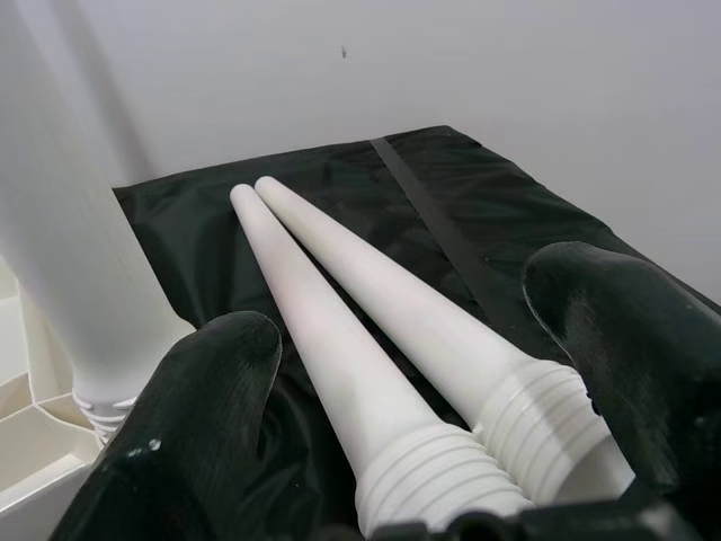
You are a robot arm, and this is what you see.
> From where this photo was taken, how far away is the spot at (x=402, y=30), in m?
around 0.495 meters
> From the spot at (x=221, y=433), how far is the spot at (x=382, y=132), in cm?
around 48.3 centimeters
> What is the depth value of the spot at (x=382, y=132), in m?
around 0.517 meters
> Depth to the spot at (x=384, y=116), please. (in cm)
around 51.2 centimeters
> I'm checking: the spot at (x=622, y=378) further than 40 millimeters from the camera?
yes
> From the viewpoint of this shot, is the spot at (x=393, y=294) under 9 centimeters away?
no
